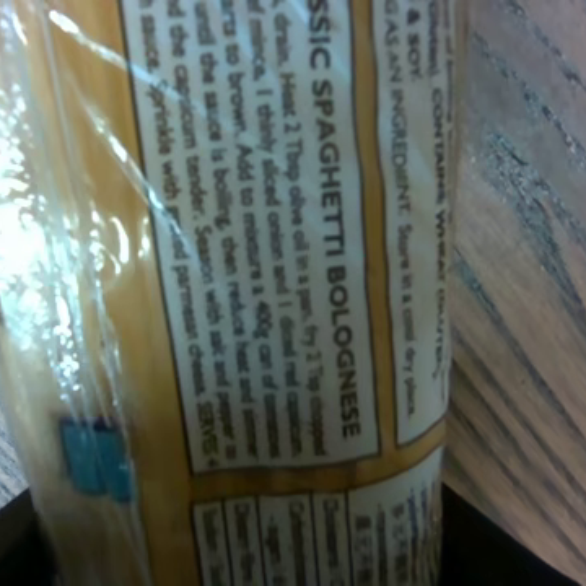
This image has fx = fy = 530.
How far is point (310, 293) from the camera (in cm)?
5.5
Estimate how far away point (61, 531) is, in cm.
6.6
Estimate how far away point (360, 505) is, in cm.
5.9
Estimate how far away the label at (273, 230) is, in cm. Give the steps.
Physical span: about 2.1 cm
Edges: (154, 238), (362, 225)
Apparent span = sqrt((362 - 154)^2 + (238 - 225)^2) = 208 px
Depth = focal length * physical span / apparent span = 530 * 2.1 / 208 = 5.4 cm
